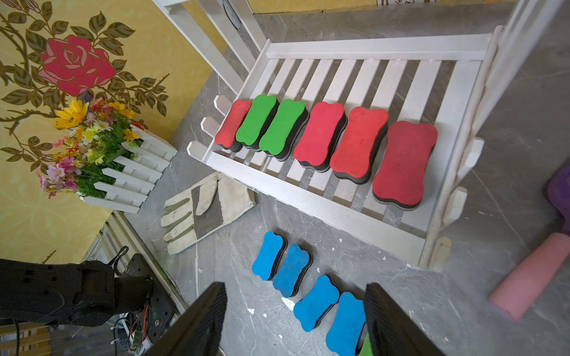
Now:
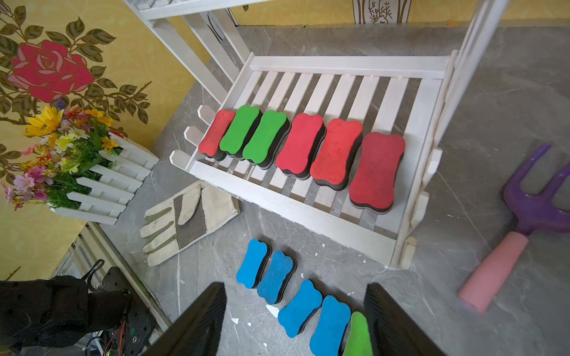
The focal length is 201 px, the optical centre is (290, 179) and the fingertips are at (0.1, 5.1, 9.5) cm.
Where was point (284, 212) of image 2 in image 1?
[302, 205]
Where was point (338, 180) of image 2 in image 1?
[360, 173]
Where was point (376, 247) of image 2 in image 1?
[401, 246]
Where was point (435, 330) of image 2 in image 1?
[461, 334]
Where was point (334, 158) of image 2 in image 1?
[356, 150]
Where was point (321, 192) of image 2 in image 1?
[341, 185]
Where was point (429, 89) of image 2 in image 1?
[465, 72]
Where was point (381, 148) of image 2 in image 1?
[409, 138]
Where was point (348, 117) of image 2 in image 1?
[371, 105]
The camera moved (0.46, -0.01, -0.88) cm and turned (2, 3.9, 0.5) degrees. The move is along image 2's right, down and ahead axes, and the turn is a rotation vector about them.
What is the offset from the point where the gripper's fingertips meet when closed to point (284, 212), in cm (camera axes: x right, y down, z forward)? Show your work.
Match in image 1: (302, 205)
Lens distortion: small
With the camera's turn undone = (302, 205) rotated by (-2, -3.9, -0.5) degrees = (289, 212)
Disparity in x = 289 - 284 = 5 px, too small to triangulate
Depth by eye ≈ 21.6 cm
Right of the camera ≈ -0.7 cm
Down from the camera ≈ 3.3 cm
From the fingertips = (right, down, depth) - fingertips = (-0.7, 3.3, 21.6) - (0.1, 5.1, 9.5) = (-0.8, -1.8, 12.1) cm
Between the fingers? no
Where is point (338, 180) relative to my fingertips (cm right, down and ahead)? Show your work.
Match in image 1: (360, 173)
Lens distortion: small
With the camera's turn undone = (360, 173) rotated by (-2, -3.9, -0.5) degrees = (345, 180)
Disparity in x = 345 - 338 = 7 px, too small to triangulate
Depth by eye ≈ 19.6 cm
Right of the camera = (x - centre x) · depth / focal length = (338 - 290) · 19.6 / 201 = 4.7 cm
Down from the camera = (y - centre y) · depth / focal length = (180 - 179) · 19.6 / 201 = 0.1 cm
From the fingertips = (right, down, depth) - fingertips = (4.7, 0.1, 19.6) - (0.1, 5.1, 9.5) = (4.6, -5.0, 10.1) cm
Between the fingers? no
